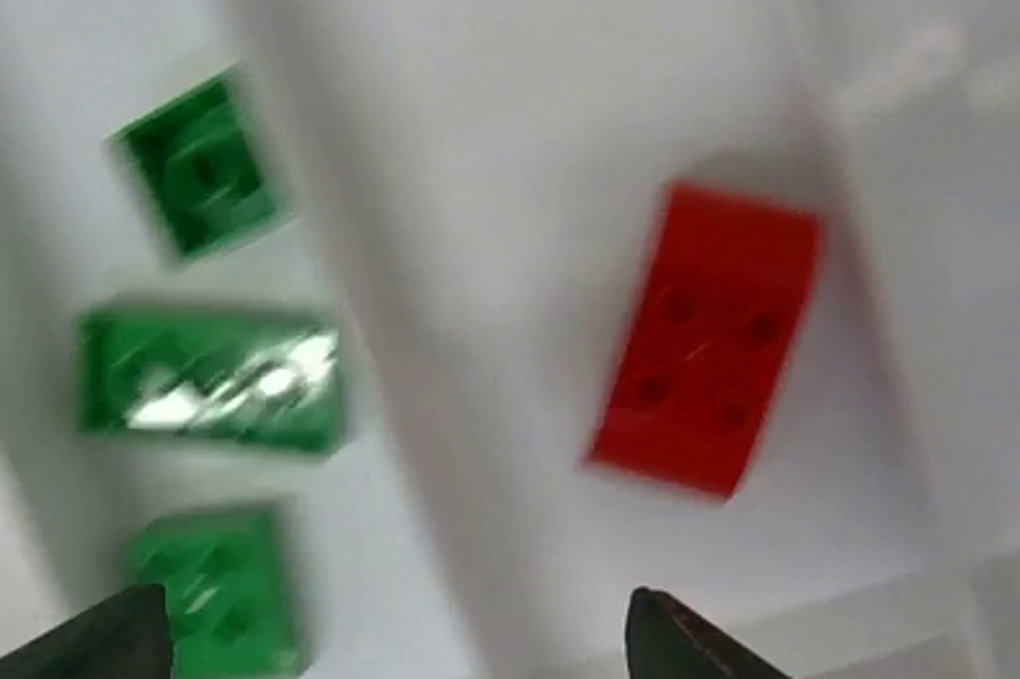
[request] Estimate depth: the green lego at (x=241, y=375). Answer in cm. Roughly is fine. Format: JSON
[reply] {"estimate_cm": 25}
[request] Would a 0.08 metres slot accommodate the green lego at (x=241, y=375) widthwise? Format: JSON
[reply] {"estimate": true}
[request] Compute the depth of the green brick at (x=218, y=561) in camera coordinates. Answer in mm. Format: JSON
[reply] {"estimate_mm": 257}
